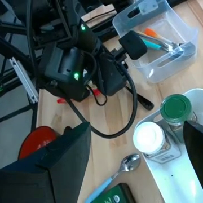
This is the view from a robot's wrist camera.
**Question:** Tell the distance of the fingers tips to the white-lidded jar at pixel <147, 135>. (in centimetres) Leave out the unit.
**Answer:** 15.5

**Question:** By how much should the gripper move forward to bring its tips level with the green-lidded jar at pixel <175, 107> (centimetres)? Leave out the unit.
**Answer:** 14.4

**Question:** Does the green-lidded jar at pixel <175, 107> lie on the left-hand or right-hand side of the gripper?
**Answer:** right

